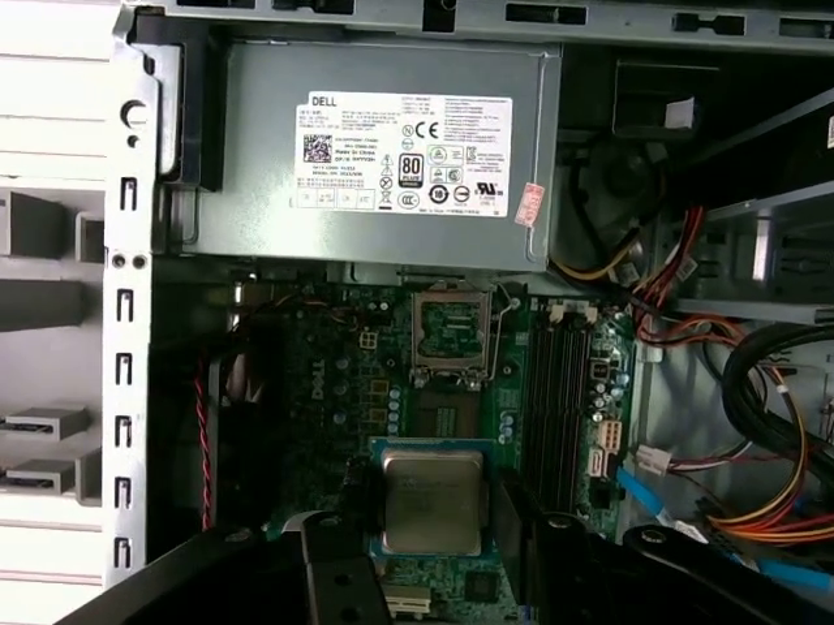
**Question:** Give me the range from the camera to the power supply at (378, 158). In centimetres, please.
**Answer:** About 18.6 centimetres.

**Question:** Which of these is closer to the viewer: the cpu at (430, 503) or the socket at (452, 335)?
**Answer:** The cpu.

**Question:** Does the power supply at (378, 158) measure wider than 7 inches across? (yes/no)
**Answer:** No.

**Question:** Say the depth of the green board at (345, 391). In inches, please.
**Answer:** About 13.1 inches.

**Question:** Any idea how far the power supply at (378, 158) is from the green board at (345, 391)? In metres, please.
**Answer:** About 0.181 metres.

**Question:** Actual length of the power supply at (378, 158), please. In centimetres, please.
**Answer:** About 11.9 centimetres.

